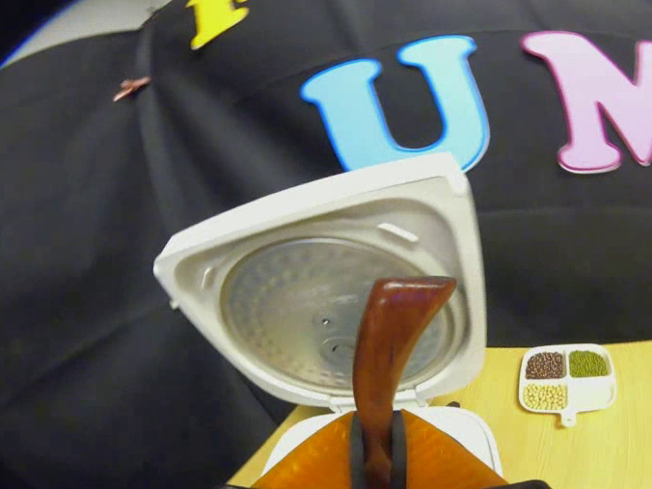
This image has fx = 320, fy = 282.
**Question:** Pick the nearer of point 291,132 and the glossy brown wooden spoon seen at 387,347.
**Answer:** The glossy brown wooden spoon seen at 387,347

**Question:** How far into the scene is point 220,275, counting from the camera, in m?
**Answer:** 0.220 metres

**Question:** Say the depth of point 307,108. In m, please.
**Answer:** 0.532 metres

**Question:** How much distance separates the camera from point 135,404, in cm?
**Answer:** 73.4 centimetres

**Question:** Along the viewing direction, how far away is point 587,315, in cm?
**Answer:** 42.5 centimetres

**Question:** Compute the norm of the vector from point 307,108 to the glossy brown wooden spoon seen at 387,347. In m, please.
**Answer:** 0.551 metres

